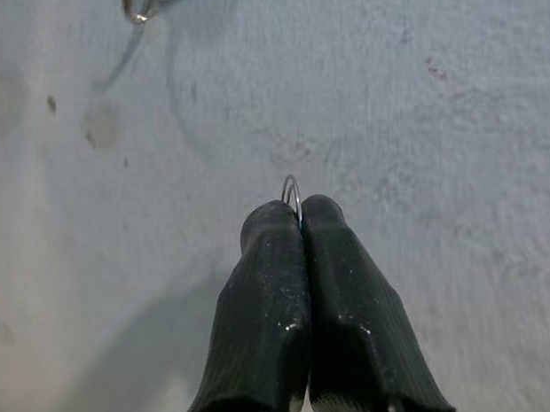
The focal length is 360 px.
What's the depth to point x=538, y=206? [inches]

4.0 in.

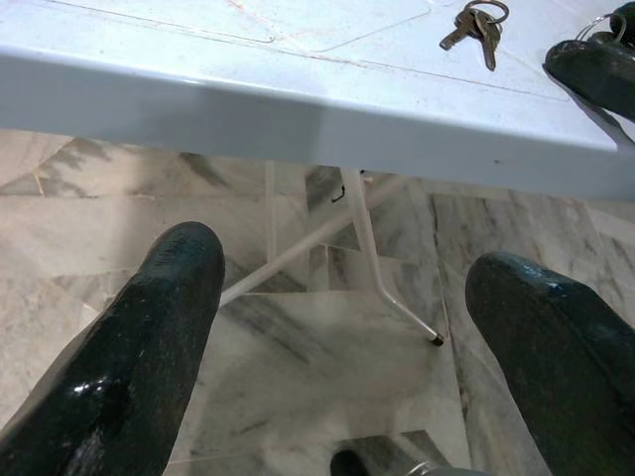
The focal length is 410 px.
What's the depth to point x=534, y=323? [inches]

3.0 in.

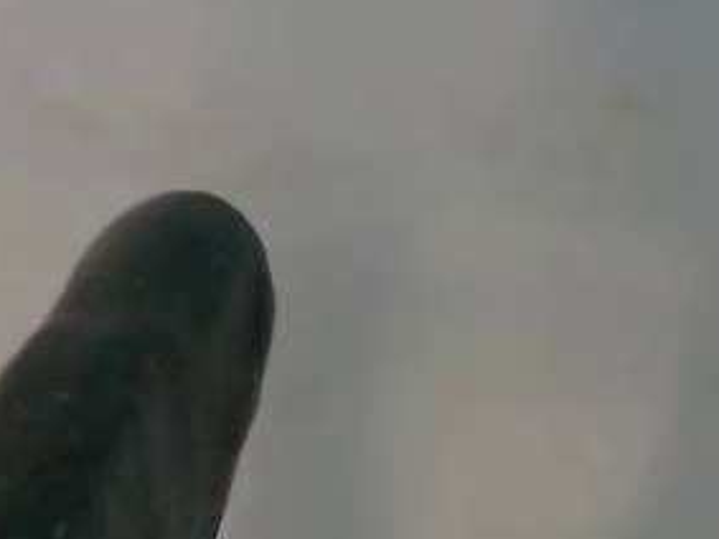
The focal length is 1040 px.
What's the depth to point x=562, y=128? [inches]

18.5 in.

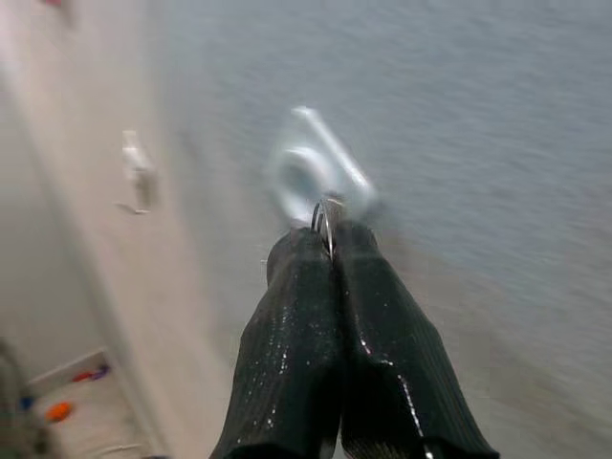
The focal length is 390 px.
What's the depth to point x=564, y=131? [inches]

2.7 in.

